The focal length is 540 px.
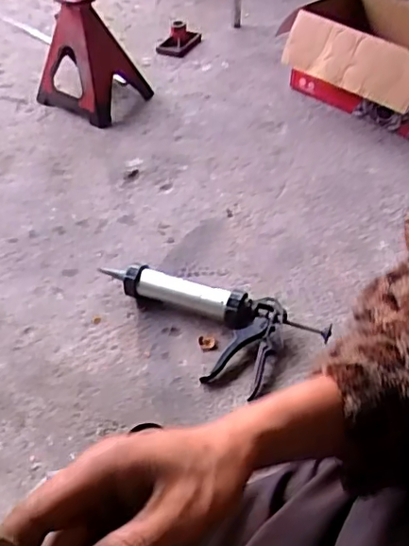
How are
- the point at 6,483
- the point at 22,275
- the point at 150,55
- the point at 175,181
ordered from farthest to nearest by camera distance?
the point at 150,55, the point at 175,181, the point at 22,275, the point at 6,483

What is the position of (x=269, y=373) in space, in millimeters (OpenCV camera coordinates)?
(116, 179, 948)

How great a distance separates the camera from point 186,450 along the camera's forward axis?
27.1cm

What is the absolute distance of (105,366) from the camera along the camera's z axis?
3.262 feet

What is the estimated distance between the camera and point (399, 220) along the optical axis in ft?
4.035

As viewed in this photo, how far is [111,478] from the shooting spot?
0.823 ft

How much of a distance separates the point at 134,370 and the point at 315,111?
950 mm

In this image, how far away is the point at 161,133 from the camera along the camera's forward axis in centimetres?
151.8

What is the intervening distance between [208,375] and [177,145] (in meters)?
0.743

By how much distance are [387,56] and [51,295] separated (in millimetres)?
980

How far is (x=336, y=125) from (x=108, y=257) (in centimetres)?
75.2

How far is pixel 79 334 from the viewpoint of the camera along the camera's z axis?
1049 millimetres

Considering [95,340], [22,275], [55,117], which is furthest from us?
[55,117]

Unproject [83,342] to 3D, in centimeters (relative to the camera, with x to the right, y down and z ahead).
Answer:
(-22.9, 13.3, 103.5)

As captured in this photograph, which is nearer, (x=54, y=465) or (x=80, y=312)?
(x=54, y=465)

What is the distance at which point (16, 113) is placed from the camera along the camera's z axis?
163.8cm

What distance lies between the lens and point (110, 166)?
143.1cm

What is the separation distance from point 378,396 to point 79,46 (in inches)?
53.41

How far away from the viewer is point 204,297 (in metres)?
1.024

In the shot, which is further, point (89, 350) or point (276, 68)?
point (276, 68)

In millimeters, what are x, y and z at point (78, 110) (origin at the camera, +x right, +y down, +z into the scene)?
(-349, -450, 1600)

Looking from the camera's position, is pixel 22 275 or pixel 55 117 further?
pixel 55 117

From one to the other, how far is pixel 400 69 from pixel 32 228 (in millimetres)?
952
